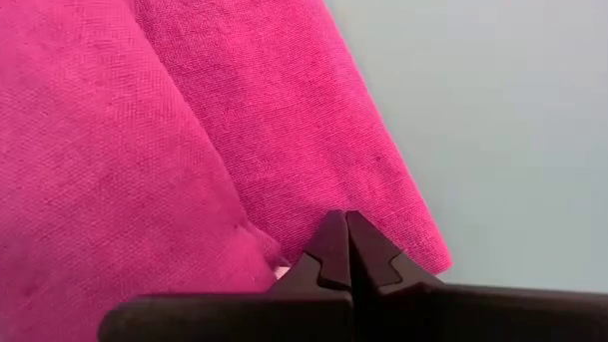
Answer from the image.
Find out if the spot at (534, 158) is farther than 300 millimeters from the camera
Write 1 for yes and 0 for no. 0
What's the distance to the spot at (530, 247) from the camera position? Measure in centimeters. 13.1 centimeters
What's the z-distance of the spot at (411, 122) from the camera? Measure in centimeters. 13.1 centimeters
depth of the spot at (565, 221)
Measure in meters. 0.135 meters
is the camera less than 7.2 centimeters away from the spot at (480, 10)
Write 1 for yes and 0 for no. 0
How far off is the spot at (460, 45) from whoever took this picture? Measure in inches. 5.6 inches
